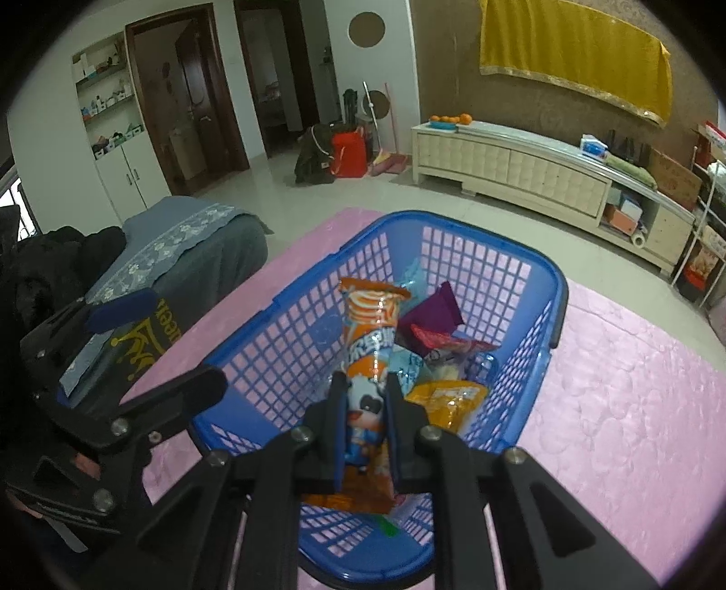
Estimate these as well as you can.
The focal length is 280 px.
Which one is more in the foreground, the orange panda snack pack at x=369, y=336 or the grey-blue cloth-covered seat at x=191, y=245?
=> The orange panda snack pack.
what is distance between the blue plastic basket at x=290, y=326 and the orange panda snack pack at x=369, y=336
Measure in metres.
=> Roughly 0.103 metres.
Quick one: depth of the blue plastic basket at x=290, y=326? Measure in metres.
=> Roughly 0.204 metres.
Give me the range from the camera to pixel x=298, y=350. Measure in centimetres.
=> Roughly 21.9 centimetres.
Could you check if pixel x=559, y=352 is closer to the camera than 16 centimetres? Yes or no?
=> No.
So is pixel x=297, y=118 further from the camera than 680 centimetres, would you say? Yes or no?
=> No.
